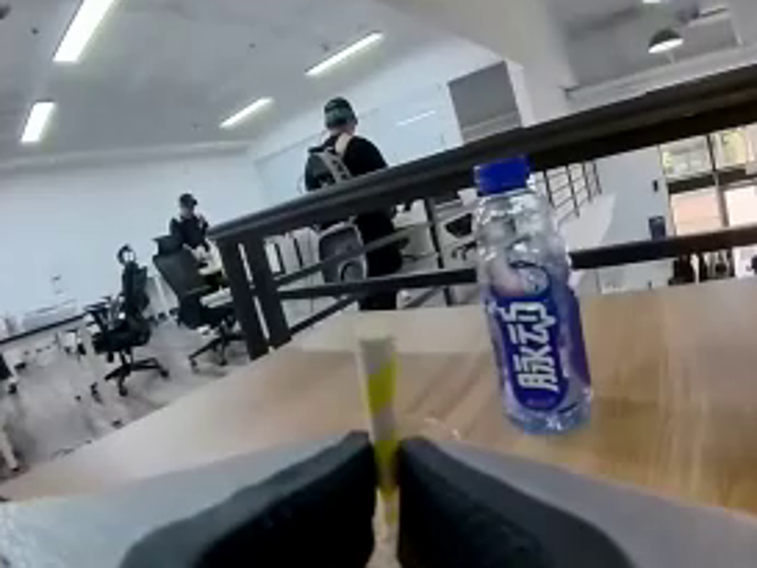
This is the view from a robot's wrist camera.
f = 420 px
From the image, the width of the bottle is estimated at sixty-six millimetres.
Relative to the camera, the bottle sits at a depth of two hundred seventy-five millimetres.
